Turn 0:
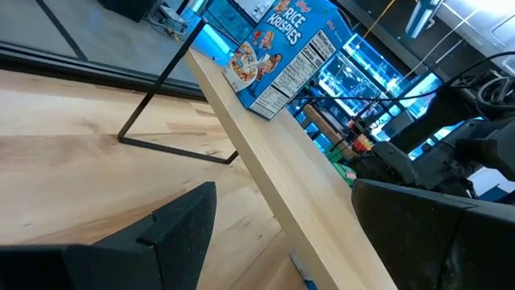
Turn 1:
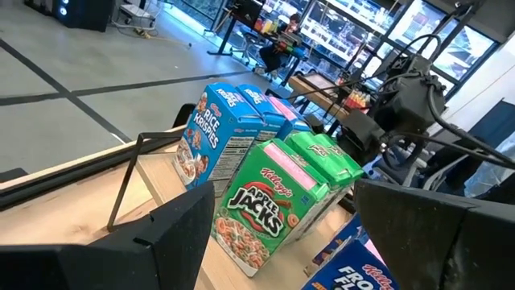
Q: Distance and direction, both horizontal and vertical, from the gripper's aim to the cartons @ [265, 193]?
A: That's 0.5cm to the left and 6.9cm down.
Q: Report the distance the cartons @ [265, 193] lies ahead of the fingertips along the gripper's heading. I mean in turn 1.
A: 11.9cm along the approach axis.
